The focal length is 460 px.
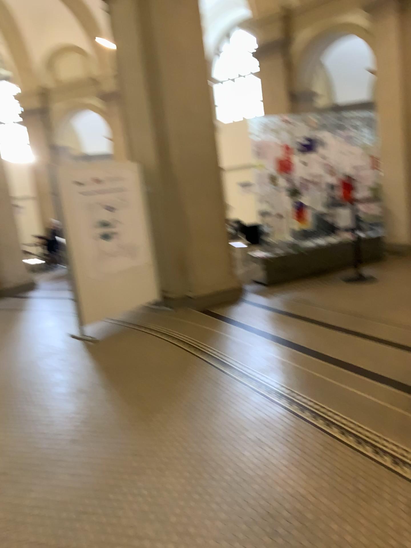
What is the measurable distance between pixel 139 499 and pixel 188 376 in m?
1.48

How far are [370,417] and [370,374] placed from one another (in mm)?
629

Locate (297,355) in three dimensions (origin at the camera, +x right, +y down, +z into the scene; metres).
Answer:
(0.77, 0.70, 3.86)

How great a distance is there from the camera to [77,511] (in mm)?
2254

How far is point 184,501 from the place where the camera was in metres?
2.23

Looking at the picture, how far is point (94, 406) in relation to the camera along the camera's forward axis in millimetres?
3383

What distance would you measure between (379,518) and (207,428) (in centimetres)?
117

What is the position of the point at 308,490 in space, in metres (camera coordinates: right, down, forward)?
(0.49, 1.04, 2.18)

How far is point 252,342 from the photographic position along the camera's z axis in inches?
169

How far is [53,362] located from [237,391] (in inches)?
81.8

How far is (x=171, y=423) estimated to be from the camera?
9.78ft

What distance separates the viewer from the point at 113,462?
263cm

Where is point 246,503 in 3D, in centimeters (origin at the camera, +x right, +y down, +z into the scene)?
(19, 108, 215)

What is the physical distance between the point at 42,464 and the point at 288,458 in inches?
56.6

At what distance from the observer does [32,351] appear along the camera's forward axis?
4914 millimetres

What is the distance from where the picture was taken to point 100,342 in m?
4.93

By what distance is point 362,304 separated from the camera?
494 cm
